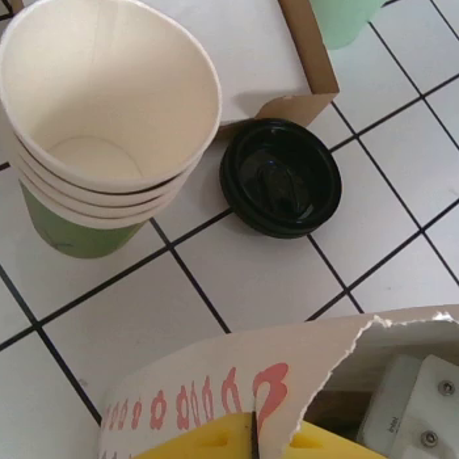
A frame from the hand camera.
The black lid width in centimetres? -> 8.8 centimeters
I'd like the distance from the camera to the cardboard tray near (299, 108). I need it in centimetres. -> 38.7 centimeters
Q: distance between the black lid near (278, 173) and the cardboard tray near (299, 108) in centimetres? -> 5.1 centimeters
